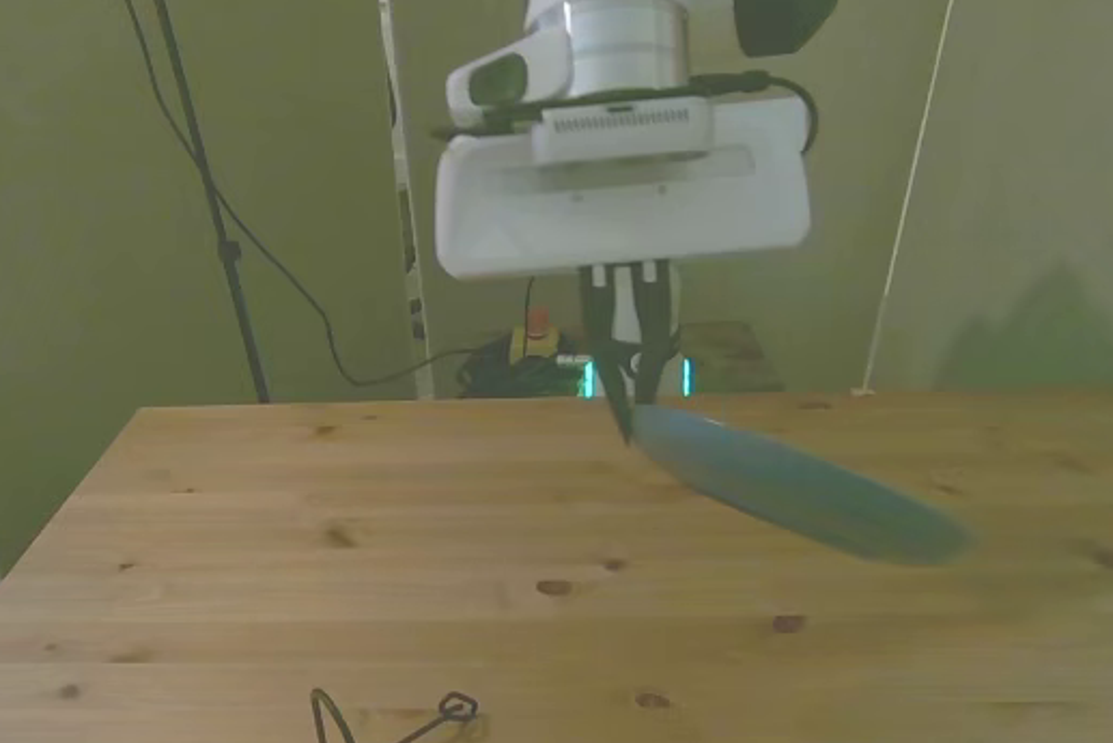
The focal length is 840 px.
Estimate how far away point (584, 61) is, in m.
0.418
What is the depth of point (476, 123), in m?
0.439
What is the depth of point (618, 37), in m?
0.414
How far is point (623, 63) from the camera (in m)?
0.415
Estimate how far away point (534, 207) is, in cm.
45.0
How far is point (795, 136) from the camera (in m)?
0.439
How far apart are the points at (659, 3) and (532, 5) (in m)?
0.066
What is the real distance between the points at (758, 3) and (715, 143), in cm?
10.6
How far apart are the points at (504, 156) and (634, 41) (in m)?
0.085
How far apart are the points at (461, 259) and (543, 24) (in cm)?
12.4
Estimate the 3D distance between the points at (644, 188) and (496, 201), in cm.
7.9
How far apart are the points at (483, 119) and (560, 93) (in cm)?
4.2
